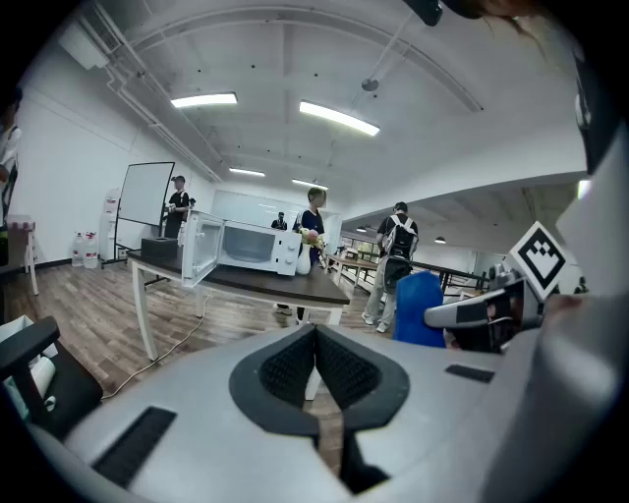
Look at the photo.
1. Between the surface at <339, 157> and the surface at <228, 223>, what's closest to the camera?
That would be the surface at <228, 223>.
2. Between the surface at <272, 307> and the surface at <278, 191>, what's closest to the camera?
That would be the surface at <272, 307>.
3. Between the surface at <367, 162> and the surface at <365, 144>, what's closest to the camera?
That would be the surface at <365, 144>.
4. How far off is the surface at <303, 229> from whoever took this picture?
Maybe 100 centimetres.
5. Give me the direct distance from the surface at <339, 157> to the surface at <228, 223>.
They're about 444 centimetres apart.
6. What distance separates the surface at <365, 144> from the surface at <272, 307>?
approx 420 centimetres
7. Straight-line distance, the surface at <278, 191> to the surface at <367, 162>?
About 335 centimetres apart.
